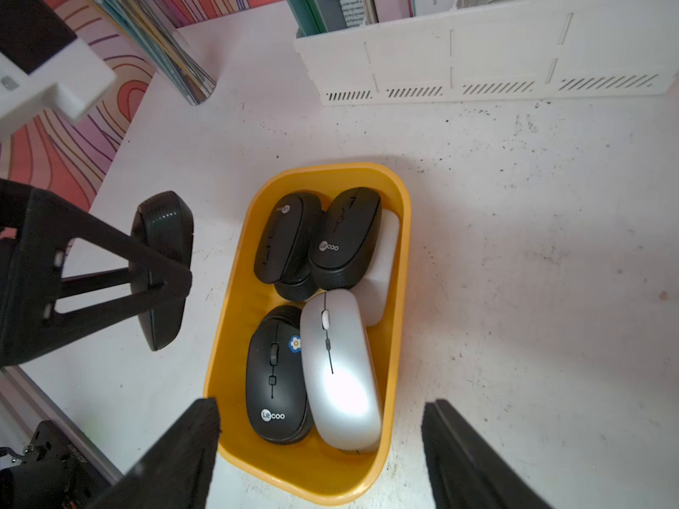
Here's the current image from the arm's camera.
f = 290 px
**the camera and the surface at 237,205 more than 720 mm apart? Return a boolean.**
False

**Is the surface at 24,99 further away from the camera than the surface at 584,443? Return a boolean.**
False

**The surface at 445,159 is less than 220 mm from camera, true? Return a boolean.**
False

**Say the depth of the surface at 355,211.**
263 mm

